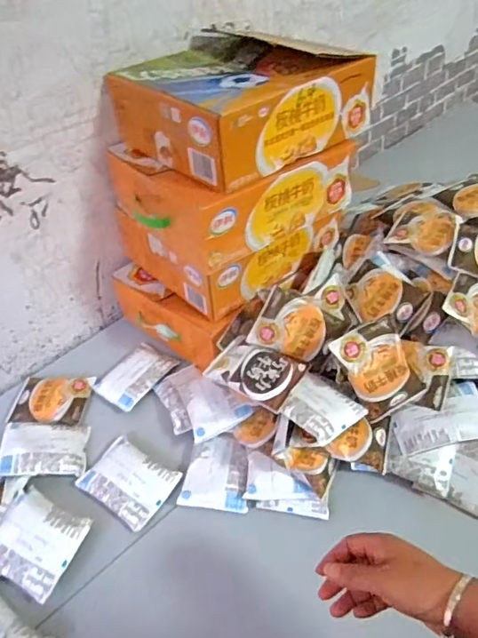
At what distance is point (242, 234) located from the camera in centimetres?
72.6

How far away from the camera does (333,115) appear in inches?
29.31

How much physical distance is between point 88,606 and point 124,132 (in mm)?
681

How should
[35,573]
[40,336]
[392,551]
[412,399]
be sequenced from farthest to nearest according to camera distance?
[40,336] > [412,399] > [35,573] > [392,551]

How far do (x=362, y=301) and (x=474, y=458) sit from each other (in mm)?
280

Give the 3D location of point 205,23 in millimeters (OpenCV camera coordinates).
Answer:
(-55, -492, 836)

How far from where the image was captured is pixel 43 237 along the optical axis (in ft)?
2.709

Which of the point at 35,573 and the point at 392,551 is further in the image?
the point at 35,573

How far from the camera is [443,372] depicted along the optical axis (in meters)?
0.724

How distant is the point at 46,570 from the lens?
64.7cm

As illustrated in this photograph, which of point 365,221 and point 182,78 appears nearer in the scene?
point 182,78

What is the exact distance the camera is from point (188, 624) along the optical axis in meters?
0.647

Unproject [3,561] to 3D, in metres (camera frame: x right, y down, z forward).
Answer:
(-0.311, 0.320, 0.665)

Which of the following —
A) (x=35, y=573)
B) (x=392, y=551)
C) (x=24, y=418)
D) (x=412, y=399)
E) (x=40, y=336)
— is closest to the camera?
(x=392, y=551)

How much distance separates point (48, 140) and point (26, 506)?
1.755 ft

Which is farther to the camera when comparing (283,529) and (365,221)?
(365,221)

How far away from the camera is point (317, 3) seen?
0.993 m

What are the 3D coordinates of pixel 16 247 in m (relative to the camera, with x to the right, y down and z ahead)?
(-0.354, -0.114, 0.800)

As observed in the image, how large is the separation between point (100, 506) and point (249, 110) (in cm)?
58.0

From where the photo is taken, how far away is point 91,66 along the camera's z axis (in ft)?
2.438

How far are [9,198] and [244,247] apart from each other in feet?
1.187

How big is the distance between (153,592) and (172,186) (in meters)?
0.548

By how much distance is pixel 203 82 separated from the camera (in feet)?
2.360
